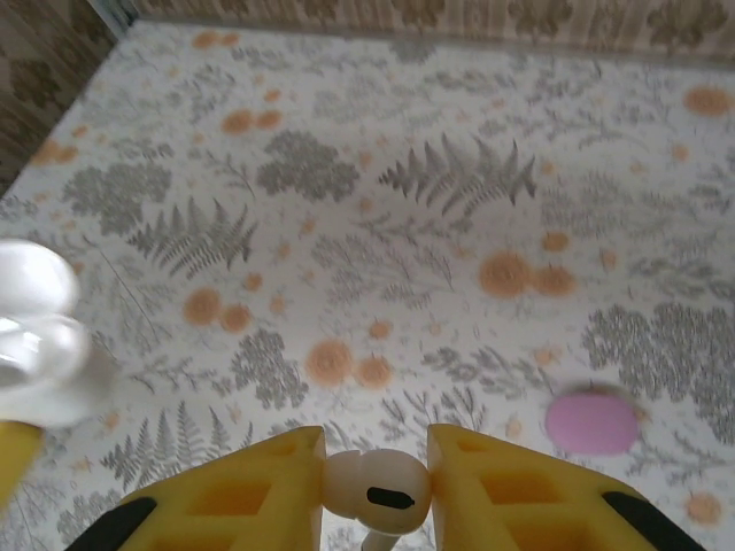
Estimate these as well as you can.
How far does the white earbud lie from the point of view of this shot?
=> 8.4 cm.
